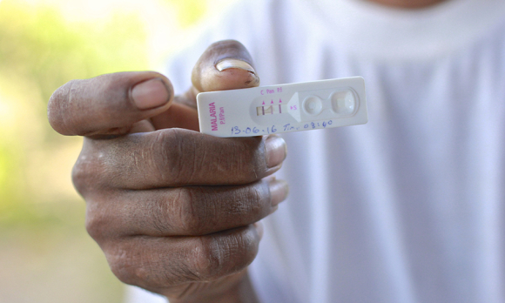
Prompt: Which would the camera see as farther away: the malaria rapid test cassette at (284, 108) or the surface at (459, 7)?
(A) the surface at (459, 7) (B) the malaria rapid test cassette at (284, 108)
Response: A

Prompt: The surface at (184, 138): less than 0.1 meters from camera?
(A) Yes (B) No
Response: B

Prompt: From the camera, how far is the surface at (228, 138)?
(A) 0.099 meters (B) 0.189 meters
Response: B

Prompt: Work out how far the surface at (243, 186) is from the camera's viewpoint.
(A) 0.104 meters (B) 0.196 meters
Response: B

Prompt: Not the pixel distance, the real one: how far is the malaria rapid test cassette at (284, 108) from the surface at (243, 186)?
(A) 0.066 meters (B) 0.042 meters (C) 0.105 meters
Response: B

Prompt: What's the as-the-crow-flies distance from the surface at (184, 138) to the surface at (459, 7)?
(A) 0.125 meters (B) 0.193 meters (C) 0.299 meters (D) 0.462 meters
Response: B

